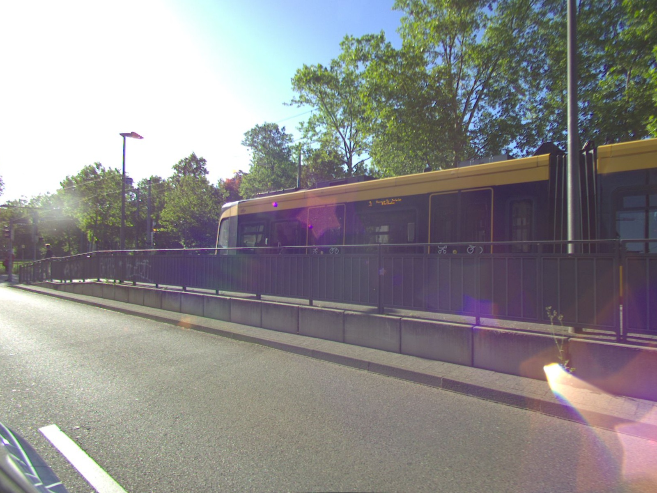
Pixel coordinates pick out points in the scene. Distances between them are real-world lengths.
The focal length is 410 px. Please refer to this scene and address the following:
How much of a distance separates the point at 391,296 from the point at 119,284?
30.2 ft

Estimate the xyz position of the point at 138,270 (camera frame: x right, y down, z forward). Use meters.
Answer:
(-5.12, 0.62, 11.33)

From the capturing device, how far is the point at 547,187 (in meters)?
7.72

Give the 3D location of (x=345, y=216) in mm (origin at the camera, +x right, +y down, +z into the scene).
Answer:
(472, -800, 11180)

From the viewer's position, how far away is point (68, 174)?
4829 centimetres

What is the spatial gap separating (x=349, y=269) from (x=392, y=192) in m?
4.51

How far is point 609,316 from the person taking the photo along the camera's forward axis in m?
3.81

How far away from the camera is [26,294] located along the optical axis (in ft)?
52.5

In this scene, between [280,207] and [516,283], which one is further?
[280,207]

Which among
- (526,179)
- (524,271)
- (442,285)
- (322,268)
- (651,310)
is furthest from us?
(526,179)

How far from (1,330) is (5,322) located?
129 centimetres

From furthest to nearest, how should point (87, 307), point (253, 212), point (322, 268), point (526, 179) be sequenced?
1. point (253, 212)
2. point (87, 307)
3. point (526, 179)
4. point (322, 268)

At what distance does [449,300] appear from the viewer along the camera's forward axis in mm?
4985

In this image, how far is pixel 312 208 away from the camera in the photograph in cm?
1212

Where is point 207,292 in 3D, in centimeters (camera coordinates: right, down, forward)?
(-255, 95, 876)

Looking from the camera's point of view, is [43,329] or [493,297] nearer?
[493,297]

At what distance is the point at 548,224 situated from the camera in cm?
767

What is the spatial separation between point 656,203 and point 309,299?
24.9ft

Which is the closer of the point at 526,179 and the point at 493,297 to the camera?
the point at 493,297

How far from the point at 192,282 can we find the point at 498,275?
693 cm

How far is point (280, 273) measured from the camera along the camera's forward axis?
7.18 m

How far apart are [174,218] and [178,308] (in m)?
43.8

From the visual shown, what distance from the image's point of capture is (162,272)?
1025 cm
